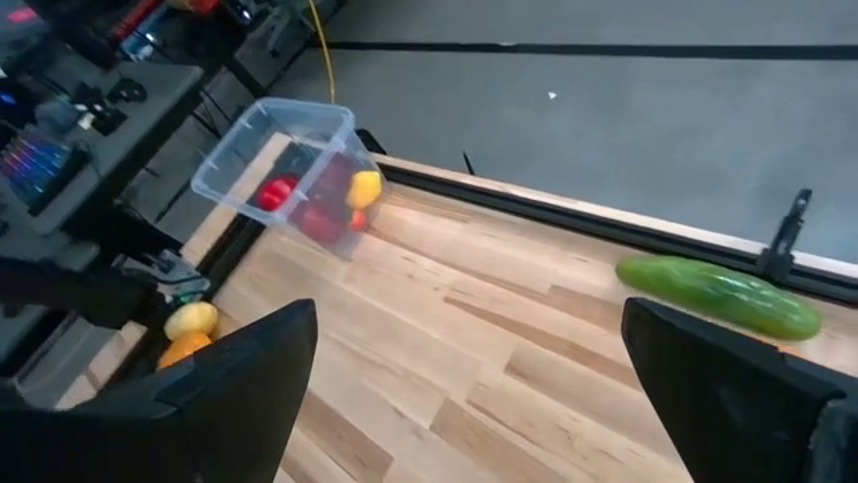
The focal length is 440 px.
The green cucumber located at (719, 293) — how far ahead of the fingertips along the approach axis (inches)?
9.8 inches.
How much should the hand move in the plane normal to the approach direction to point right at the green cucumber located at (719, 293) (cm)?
Right by 23.9 centimeters; down by 12.2 centimeters.
